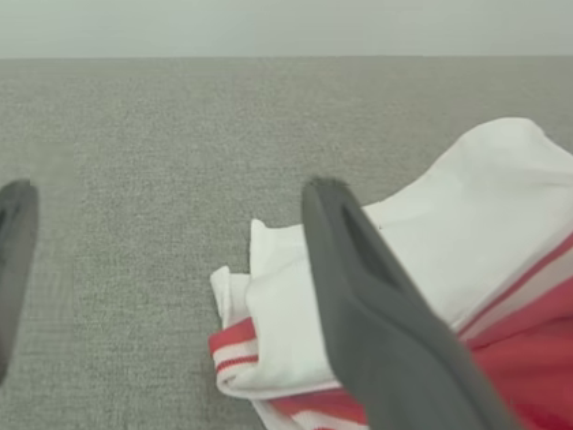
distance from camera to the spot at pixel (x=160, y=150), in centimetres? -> 34.4
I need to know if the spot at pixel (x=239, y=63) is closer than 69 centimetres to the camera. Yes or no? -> yes
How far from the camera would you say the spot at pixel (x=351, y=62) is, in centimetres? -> 49.0
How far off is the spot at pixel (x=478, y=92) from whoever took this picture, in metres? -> 0.446
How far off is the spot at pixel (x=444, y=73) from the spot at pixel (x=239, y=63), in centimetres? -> 14.0
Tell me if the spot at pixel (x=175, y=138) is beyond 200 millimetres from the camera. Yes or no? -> yes
